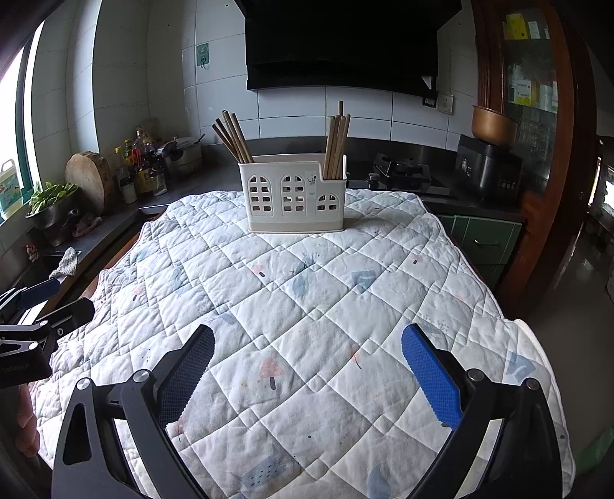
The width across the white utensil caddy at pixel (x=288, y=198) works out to 7 inches.
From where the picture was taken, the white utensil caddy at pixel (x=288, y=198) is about 17 inches away.
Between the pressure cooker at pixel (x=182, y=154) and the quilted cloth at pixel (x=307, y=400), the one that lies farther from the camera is the pressure cooker.
